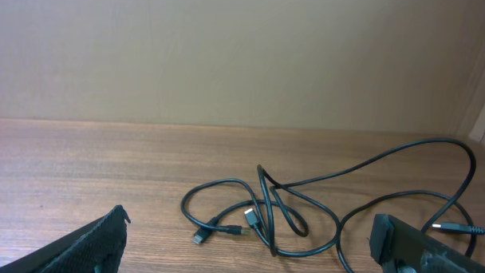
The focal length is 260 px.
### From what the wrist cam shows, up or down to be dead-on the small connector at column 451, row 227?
Down

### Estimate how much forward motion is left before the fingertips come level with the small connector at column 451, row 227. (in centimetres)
Roughly 18.7 centimetres

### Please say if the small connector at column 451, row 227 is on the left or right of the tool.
Right

